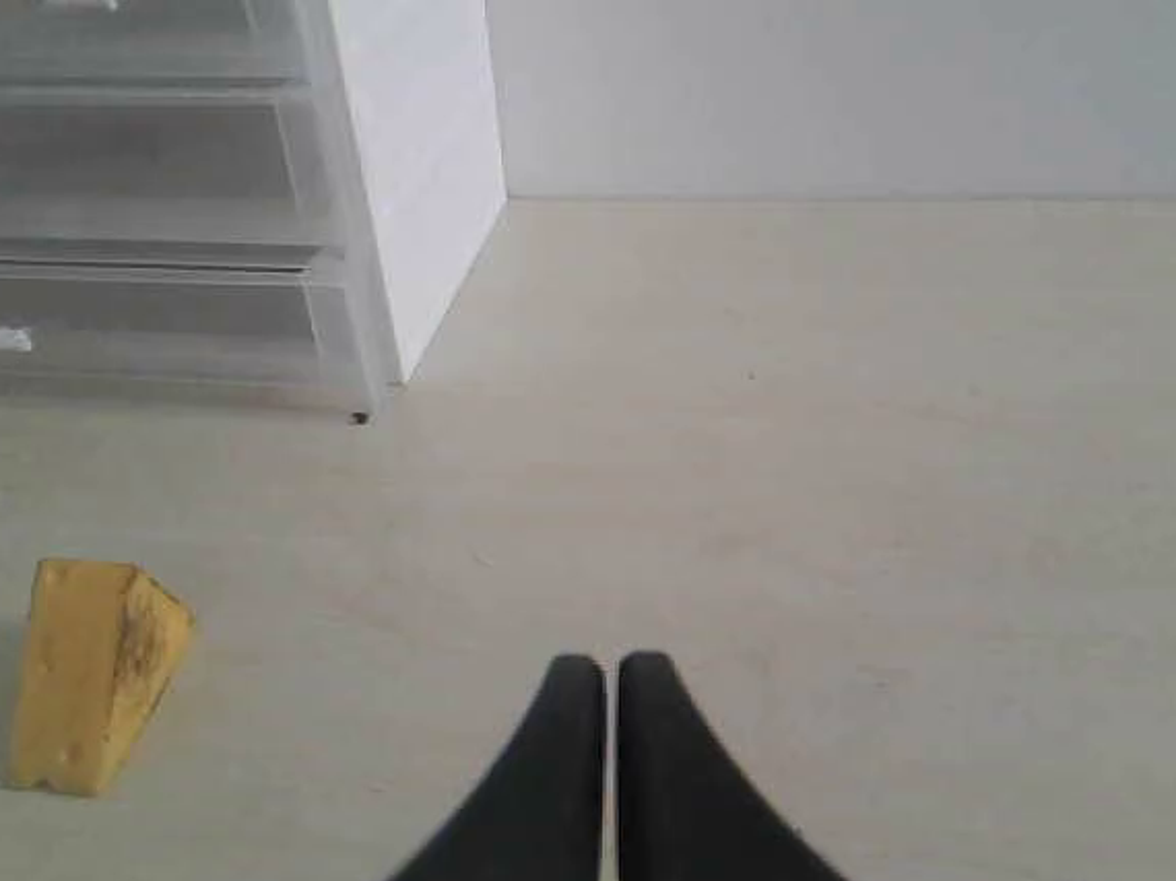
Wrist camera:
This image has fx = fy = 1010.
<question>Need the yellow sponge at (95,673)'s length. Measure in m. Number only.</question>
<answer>0.072</answer>
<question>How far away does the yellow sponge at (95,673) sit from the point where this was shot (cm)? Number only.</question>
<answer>31.9</answer>
